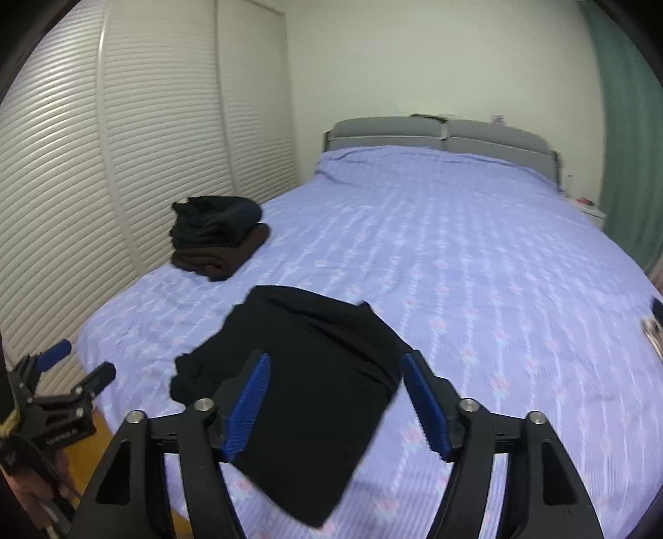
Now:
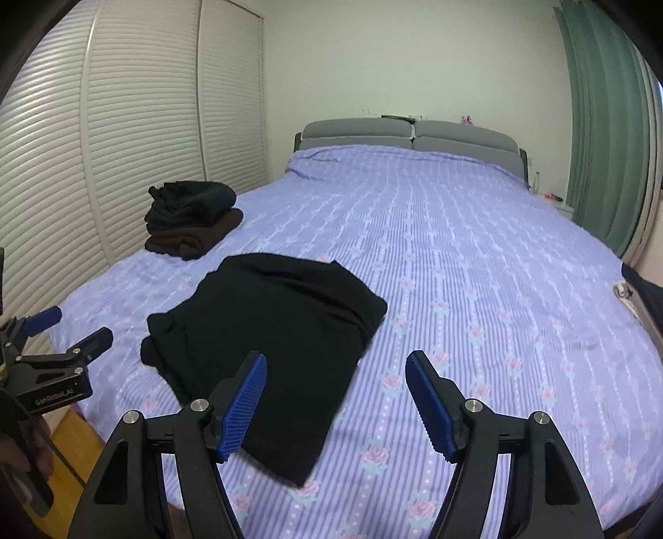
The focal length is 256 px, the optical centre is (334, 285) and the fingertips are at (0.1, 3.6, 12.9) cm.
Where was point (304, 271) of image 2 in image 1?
[333, 314]
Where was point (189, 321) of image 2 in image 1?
[217, 362]
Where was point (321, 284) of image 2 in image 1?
[350, 331]
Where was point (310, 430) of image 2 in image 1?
[331, 482]
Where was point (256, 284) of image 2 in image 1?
[284, 323]
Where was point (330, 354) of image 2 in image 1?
[355, 410]
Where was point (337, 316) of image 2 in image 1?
[364, 373]
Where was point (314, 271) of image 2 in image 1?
[343, 315]
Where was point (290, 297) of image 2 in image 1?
[319, 342]
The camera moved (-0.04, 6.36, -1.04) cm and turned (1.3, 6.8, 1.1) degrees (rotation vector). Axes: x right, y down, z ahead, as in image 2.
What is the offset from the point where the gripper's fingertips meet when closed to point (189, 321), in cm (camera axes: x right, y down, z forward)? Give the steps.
Same point in image 1: (217, 362)
Lens distortion: too large to triangulate
Estimated depth ≈ 29.4 cm
Right of the camera ≈ -19.0 cm
Down from the camera ≈ 4.8 cm
From the fingertips = (right, down, depth) − fingertips = (-19.0, 4.8, 29.4) − (0.1, 3.6, 12.9) = (-19.1, 1.2, 16.5) cm
Would closing now pinch that exact spot? no
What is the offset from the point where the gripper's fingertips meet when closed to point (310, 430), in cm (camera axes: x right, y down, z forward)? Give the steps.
Same point in image 1: (331, 482)
Lens distortion: too large to triangulate
Estimated depth ≈ 18.4 cm
Right of the camera ≈ -2.0 cm
Down from the camera ≈ 11.9 cm
From the fingertips = (right, down, depth) − fingertips = (-2.0, 11.9, 18.4) − (0.1, 3.6, 12.9) = (-2.1, 8.3, 5.5) cm
Would closing now pinch that exact spot? no
